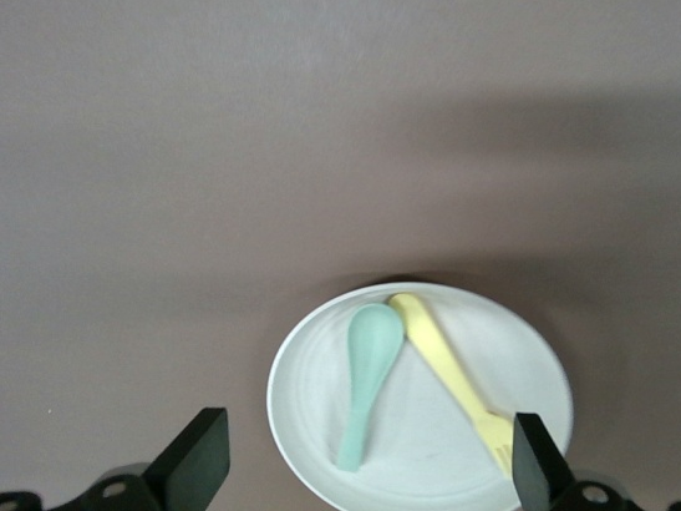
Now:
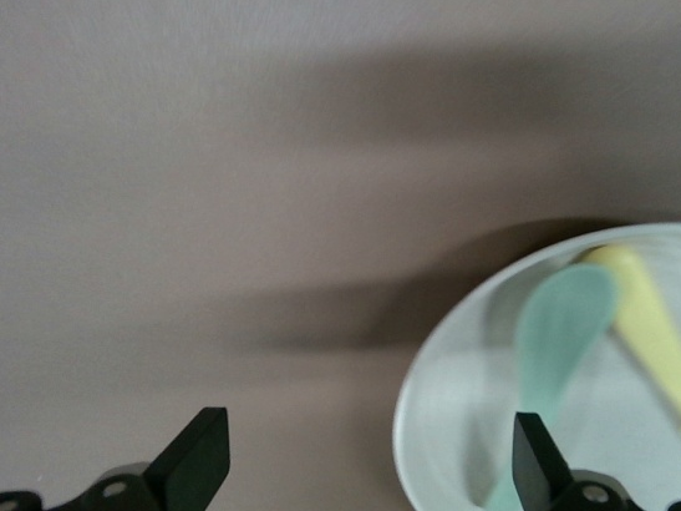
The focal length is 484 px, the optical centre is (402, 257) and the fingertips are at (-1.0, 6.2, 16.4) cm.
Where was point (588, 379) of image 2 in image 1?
[405, 382]
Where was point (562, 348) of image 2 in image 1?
[374, 356]
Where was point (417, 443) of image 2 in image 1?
[289, 412]
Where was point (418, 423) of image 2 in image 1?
[289, 396]
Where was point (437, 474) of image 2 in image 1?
[306, 438]
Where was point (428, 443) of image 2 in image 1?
[298, 413]
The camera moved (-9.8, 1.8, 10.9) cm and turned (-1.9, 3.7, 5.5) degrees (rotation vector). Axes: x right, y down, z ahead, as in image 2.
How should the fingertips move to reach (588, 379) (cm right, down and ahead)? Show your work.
Match in image 1: (405, 382)
Lens distortion: small
Without the rotation = (405, 382) rotated by (1.9, -3.7, -5.5) degrees = (385, 366)
Disparity in x = 385 - 588 = -203 px
Pixels from centre = 385 - 402 = -17 px
Depth = (focal length * move right - pixels from centre * move ahead) / disparity = (484 * (-9.8) - (-17) * 10.9) / (-203) = (-4743.2 - (-185.3)) / (-203) = -4557.9 / (-203) = 22.5 cm
Right of the camera = (x - centre x) * depth / focal length = (588 - 402) * 22.5 / 484 = 8.6 cm
Down from the camera = (y - centre y) * depth / focal length = (379 - 257) * 22.5 / 484 = 5.7 cm
Offset = (right, down, depth) - fingertips = (8.6, 5.7, 22.5) - (-1.0, 6.2, 16.4) = (9.6, -0.5, 6.1) cm
Between the fingers? no
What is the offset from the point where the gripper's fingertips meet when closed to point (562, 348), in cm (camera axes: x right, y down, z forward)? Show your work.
Match in image 1: (374, 356)
Lens distortion: small
Without the rotation = (374, 356) rotated by (1.9, -3.7, -5.5) degrees = (352, 344)
Disparity in x = 352 - 562 = -210 px
Pixels from centre = 352 - 402 = -50 px
Depth = (focal length * move right - pixels from centre * move ahead) / disparity = (484 * (-9.8) - (-50) * 10.9) / (-210) = (-4743.2 - (-545)) / (-210) = -4198.2 / (-210) = 20.0 cm
Right of the camera = (x - centre x) * depth / focal length = (562 - 402) * 20.0 / 484 = 6.6 cm
Down from the camera = (y - centre y) * depth / focal length = (348 - 257) * 20.0 / 484 = 3.8 cm
Offset = (right, down, depth) - fingertips = (6.6, 3.8, 20.0) - (-1.0, 6.2, 16.4) = (7.6, -2.4, 3.6) cm
Between the fingers? no
